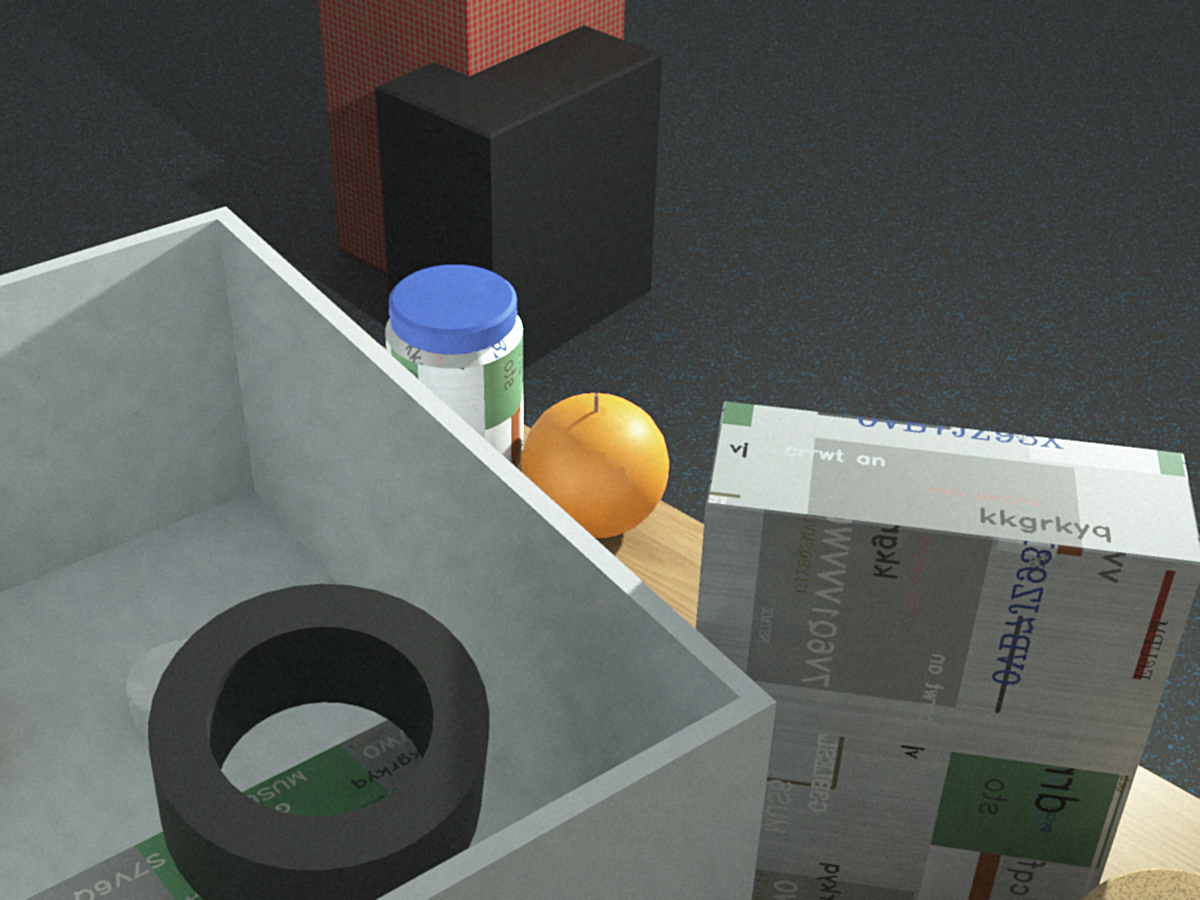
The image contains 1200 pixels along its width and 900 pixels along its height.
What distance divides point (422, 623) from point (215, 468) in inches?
12.18

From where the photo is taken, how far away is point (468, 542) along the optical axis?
681 mm

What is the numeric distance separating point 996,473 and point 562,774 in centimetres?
23.5

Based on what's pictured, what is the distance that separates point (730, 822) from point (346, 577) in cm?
30.9

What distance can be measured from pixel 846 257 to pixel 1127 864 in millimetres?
1810

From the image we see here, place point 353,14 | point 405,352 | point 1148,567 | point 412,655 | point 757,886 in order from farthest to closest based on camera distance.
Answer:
point 353,14 → point 405,352 → point 757,886 → point 412,655 → point 1148,567

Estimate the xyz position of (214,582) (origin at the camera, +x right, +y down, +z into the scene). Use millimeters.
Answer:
(-194, 67, 830)

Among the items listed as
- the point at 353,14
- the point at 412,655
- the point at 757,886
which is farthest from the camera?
the point at 353,14

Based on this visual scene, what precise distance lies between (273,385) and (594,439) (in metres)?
0.16

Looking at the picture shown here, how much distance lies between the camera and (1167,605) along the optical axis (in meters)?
0.54

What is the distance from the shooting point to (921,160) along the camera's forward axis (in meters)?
2.70

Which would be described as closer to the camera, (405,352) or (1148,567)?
(1148,567)

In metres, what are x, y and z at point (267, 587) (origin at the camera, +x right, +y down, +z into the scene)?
(-0.167, 0.069, 0.828)

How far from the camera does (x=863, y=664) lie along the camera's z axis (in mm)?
574

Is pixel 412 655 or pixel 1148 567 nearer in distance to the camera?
pixel 1148 567

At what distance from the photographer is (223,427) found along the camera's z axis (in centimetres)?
85.3

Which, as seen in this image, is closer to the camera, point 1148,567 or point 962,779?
point 1148,567

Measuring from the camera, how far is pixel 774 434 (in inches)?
22.53

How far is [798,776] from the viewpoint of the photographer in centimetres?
61.3

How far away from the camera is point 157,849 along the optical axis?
0.58 meters

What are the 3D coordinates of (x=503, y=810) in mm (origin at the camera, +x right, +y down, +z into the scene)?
(-42, 157, 718)

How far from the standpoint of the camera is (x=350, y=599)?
1.952ft

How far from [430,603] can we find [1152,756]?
1.17m
